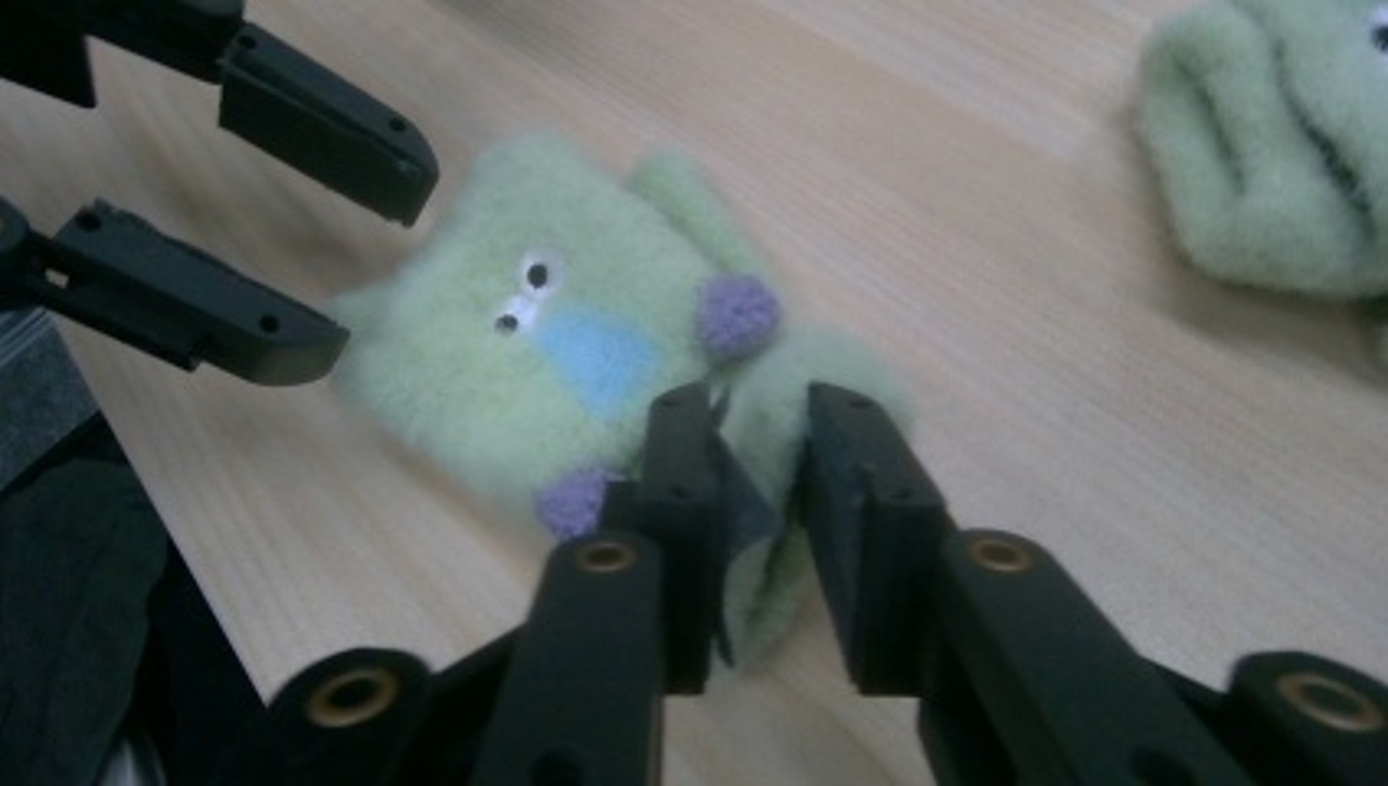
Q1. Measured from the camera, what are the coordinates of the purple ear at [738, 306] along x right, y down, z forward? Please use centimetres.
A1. (0.7, -1.3, 10.3)

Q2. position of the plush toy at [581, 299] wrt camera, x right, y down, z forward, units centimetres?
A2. (-1.8, -1.6, 11.7)

